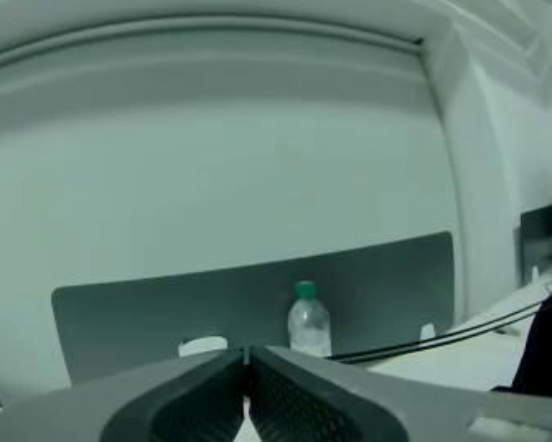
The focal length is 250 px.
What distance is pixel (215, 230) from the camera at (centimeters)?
Looks like 63.4cm.
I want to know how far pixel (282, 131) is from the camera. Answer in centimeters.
Pixel (282, 131) sits about 71.2cm away.
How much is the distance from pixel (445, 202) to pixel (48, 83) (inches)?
That's roughly 56.7in.
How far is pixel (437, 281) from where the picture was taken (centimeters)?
Roughly 50.7cm.
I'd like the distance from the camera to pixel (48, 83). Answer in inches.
Somewhere near 20.6in.
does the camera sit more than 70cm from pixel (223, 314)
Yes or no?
no
